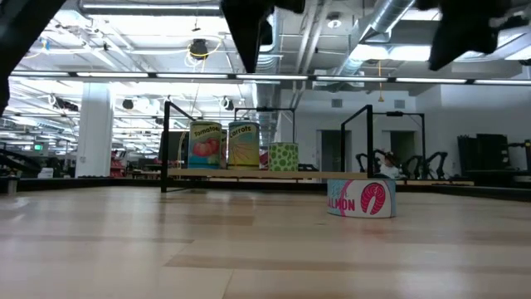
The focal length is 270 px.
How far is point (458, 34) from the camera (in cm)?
31.9
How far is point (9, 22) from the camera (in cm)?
36.0
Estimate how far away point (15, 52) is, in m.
0.384
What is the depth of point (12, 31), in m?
0.366
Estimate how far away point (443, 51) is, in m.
0.330
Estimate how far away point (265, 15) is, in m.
0.341
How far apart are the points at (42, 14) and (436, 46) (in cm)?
53.5
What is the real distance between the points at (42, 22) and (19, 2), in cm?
3.2
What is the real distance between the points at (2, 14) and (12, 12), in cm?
1.3
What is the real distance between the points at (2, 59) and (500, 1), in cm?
65.0
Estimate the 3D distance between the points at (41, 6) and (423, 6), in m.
0.545
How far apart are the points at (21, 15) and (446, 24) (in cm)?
55.0
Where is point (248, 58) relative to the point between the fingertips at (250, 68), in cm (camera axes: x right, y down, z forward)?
-0.3, -0.9, -1.2
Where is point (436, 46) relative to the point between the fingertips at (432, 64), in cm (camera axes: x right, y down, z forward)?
-0.5, -1.7, -1.6
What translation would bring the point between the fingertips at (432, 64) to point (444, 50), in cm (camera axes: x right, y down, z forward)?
0.1, -1.0, -2.1
